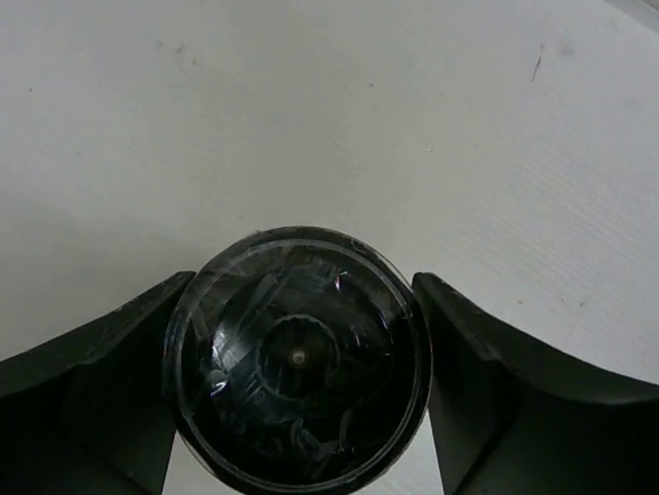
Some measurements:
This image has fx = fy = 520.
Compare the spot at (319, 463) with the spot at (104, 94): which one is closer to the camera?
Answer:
The spot at (319, 463).
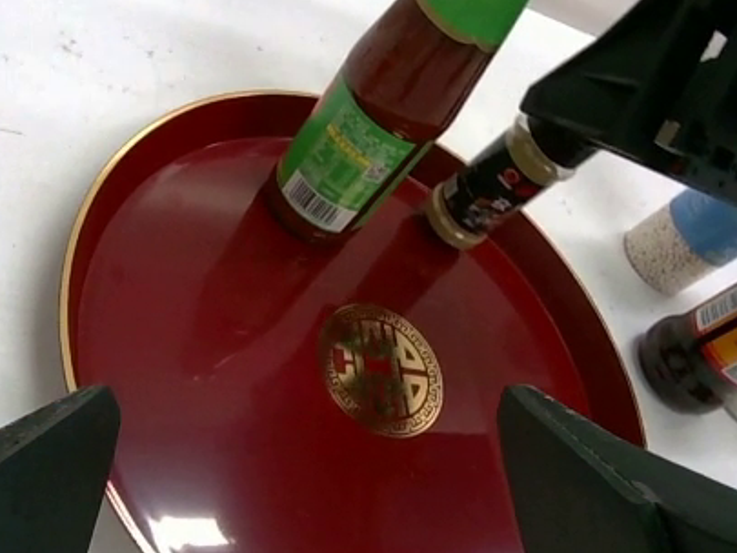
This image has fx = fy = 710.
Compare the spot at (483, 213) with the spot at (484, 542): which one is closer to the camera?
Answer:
The spot at (484, 542).
